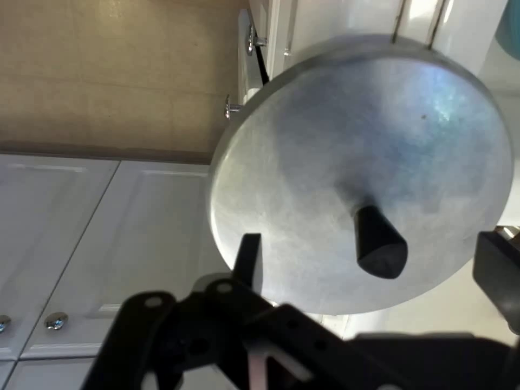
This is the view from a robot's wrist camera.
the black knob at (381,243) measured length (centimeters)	3.2
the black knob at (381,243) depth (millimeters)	164
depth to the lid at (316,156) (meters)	0.171
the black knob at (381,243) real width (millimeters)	21
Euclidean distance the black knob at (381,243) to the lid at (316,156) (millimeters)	46
